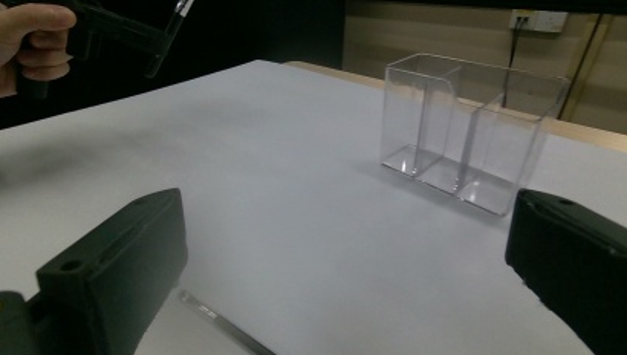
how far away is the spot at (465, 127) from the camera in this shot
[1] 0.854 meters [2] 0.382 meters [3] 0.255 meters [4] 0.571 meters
3
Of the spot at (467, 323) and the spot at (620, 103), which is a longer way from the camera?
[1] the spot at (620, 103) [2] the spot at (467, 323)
1
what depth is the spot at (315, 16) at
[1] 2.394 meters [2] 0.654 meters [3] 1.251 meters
3
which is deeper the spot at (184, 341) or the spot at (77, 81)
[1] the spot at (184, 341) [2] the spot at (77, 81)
2
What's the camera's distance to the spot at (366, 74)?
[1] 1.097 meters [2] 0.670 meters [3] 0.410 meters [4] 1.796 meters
4
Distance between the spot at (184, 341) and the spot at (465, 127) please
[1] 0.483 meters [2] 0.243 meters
2
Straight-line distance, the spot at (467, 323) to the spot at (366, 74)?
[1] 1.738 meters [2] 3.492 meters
1
